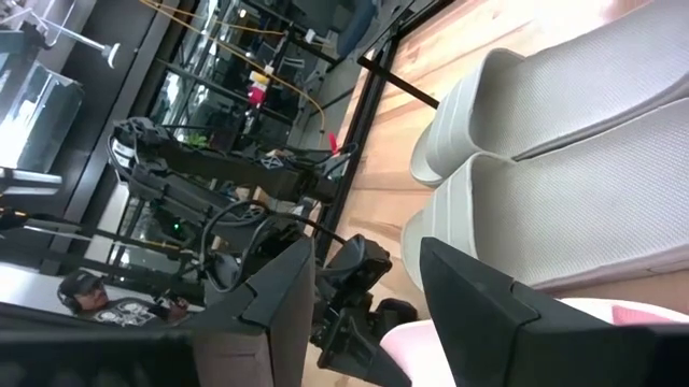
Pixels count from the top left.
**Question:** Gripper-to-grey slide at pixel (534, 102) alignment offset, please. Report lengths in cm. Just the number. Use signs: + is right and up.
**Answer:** (13.8, 2.5)

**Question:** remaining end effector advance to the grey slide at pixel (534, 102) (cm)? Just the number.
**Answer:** 18.1

